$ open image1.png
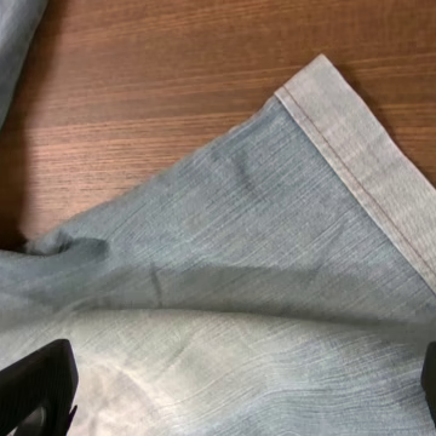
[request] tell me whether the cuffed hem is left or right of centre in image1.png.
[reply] right
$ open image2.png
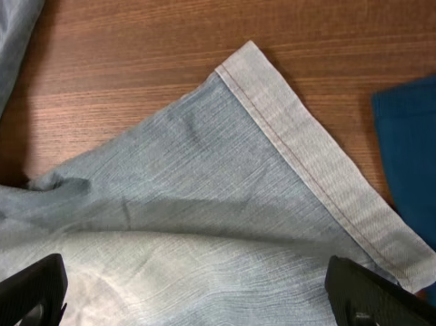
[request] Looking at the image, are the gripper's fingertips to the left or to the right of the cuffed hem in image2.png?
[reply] left
